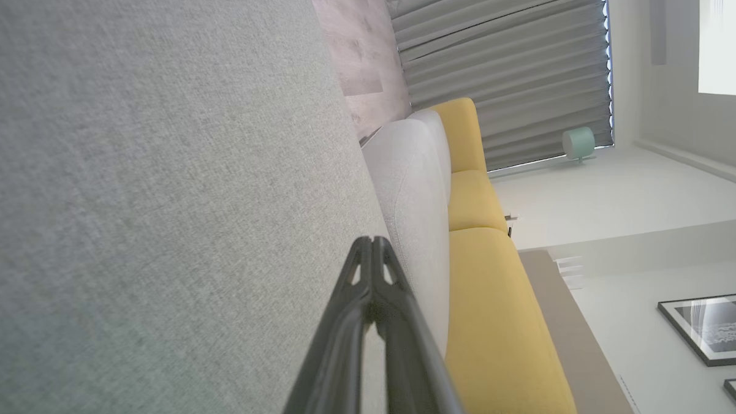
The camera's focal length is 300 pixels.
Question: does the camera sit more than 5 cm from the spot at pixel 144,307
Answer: Yep

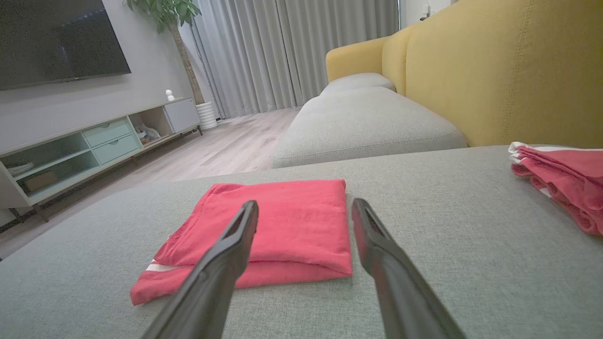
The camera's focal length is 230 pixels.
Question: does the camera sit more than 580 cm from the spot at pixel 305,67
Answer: Nope

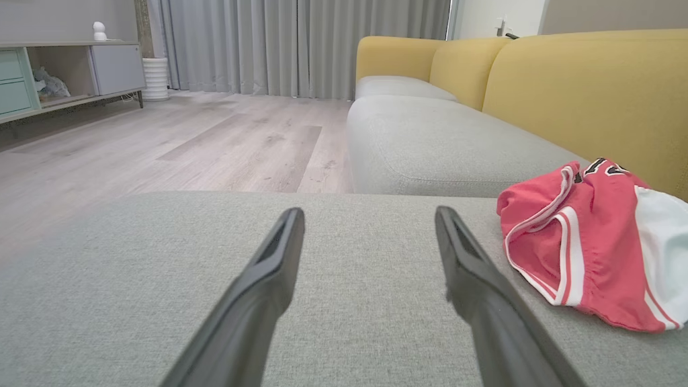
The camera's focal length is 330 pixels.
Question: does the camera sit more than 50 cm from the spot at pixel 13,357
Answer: Nope

